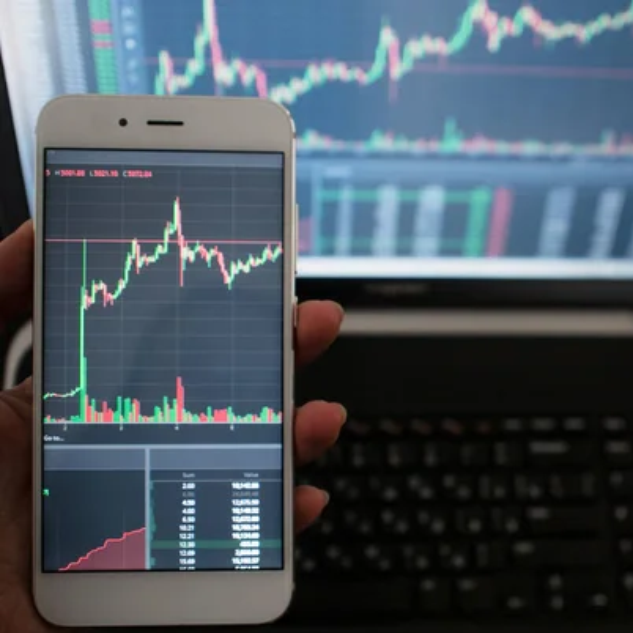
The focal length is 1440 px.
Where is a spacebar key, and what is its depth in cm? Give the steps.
Pixel: (353, 597)
Opposite edges: (295, 599), (411, 595)
Span in pixels = √((411 - 295)² + (599 - 595)²) = 116 px
Actual span ≈ 5.7 cm
Depth = focal length × actual span / span in pixels = 1440 × 5.7 / 116 = 70.8 cm
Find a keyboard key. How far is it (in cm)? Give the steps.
Pixel: (558, 553)
Opposite edges: (512, 553), (605, 553)
Span in pixels = 605 - 512 = 93 px
Actual span ≈ 4.7 cm
Depth = focal length × actual span / span in pixels = 1440 × 4.7 / 93 = 72.8 cm
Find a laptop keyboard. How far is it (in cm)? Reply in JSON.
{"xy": [526, 517], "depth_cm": 72.9}
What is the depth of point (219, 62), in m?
0.684
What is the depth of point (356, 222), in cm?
74.1
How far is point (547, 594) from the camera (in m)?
0.715
